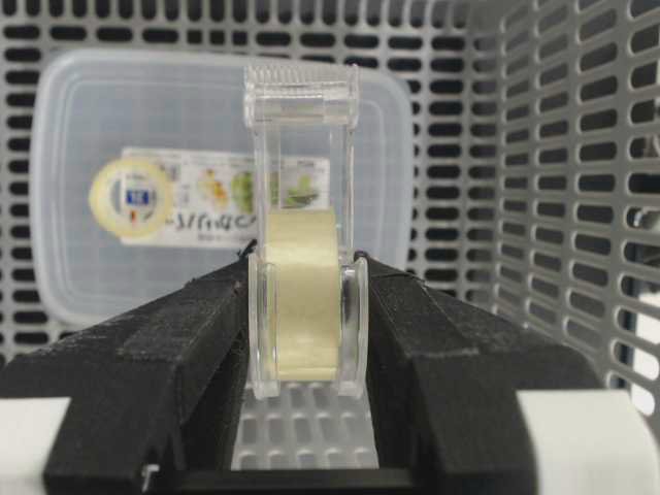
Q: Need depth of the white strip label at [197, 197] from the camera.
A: The camera is 365 mm from the white strip label at [197, 197].
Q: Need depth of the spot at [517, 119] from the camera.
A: The camera is 428 mm from the spot at [517, 119].
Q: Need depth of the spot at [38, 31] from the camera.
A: The camera is 432 mm from the spot at [38, 31].
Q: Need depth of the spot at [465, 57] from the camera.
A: The camera is 453 mm from the spot at [465, 57].
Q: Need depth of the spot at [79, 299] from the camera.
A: The camera is 367 mm from the spot at [79, 299].
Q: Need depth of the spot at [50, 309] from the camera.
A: The camera is 365 mm from the spot at [50, 309].
